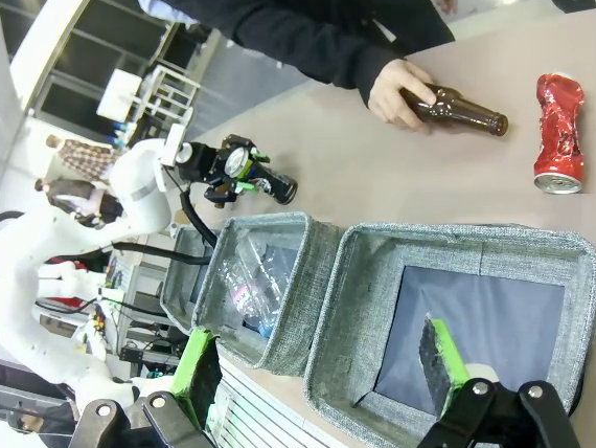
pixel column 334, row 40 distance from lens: 533 millimetres
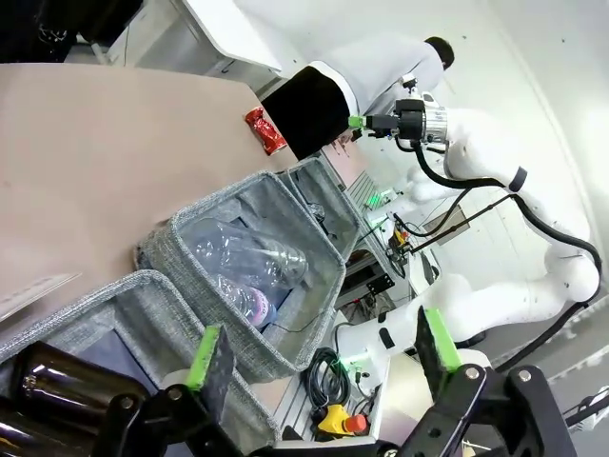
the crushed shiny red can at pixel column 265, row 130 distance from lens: 826 millimetres
